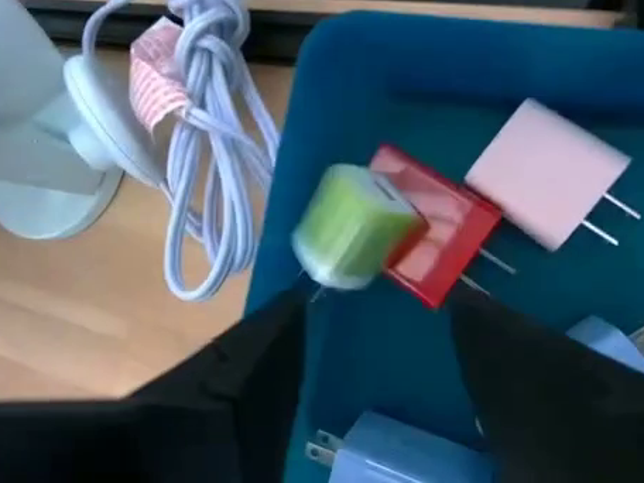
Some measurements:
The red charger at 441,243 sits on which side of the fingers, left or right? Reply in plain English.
The red charger at 441,243 is positioned to the gripper's right.
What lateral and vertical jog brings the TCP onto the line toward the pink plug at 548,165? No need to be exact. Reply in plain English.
The lateral and vertical move bringing the gripper in line with the pink plug at 548,165 is 62 mm right and 19 mm up.
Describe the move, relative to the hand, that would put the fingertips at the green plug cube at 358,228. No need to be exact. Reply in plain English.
The three-part move needed to put the fingertips on the green plug cube at 358,228 is 5 mm left, 6 mm up and 35 mm forward.
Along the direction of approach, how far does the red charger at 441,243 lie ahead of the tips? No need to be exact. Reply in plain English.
For the fingertips to be even with the red charger at 441,243, the arm must advance 66 mm.
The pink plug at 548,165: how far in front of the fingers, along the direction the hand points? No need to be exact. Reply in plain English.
To be level with the pink plug at 548,165, the gripper must still advance 62 mm.
